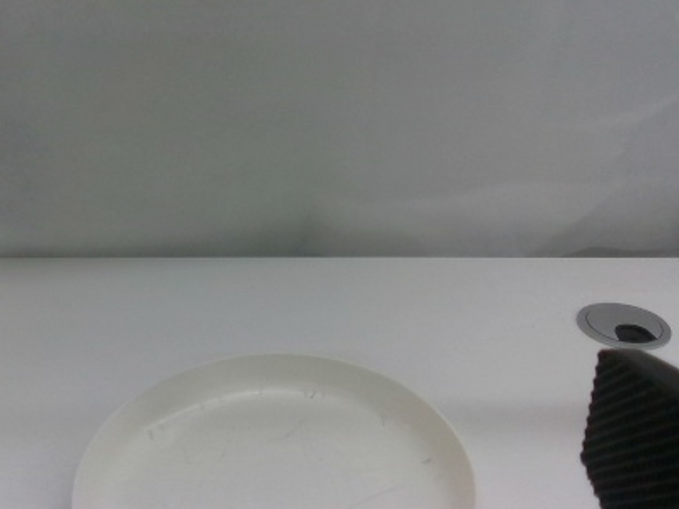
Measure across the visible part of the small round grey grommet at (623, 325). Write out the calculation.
True size ≈ 5.8 cm
Edge pixels: (577, 323), (669, 328)
Size in the image = √((669 - 577)² + (328 - 323)²) = 92 px
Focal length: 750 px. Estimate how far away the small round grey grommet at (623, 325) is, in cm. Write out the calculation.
Distance = focal length × true size / size in the image = 750 × 5.8 / 92 = 47.3 cm
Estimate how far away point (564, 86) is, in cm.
58.0
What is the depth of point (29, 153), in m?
0.59
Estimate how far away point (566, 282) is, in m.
0.56
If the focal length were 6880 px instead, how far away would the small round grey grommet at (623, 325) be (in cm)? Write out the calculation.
Distance = focal length × true size / size in the image = 6880 × 5.8 / 92 = 433.7 cm
